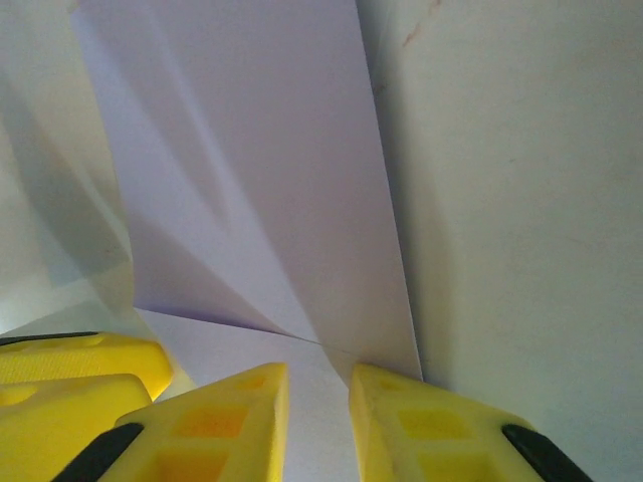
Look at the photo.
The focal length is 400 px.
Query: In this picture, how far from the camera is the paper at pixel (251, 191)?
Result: 9.3 centimetres
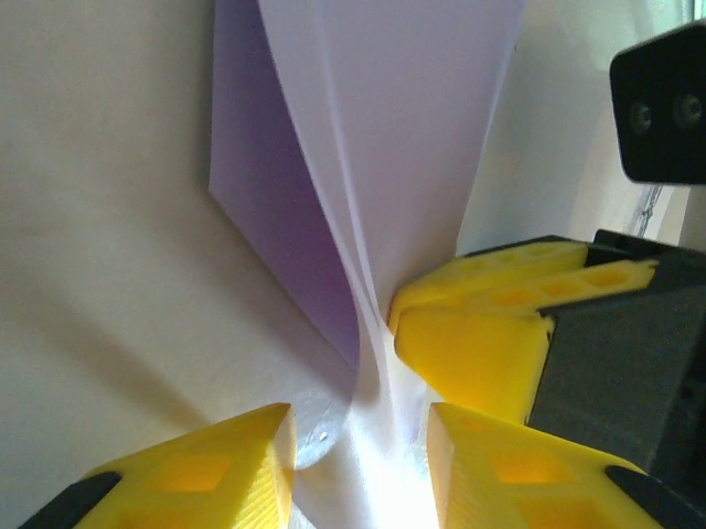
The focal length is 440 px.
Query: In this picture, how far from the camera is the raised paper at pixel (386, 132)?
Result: 10.6 centimetres
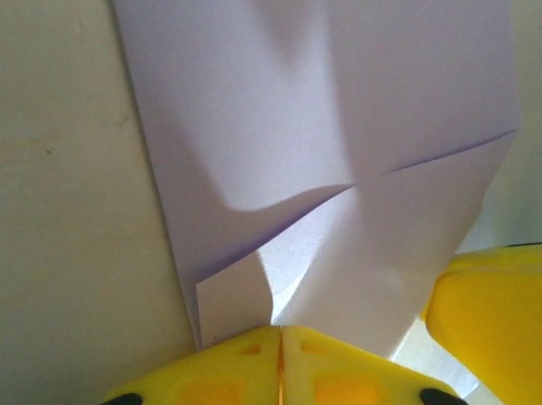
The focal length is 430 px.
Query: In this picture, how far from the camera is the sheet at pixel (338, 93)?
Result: 8.5 centimetres
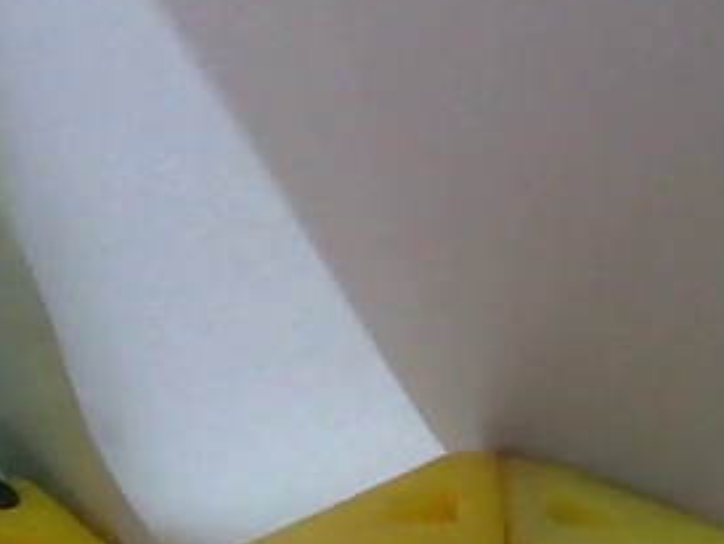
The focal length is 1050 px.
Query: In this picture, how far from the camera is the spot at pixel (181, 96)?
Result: 10.1 centimetres
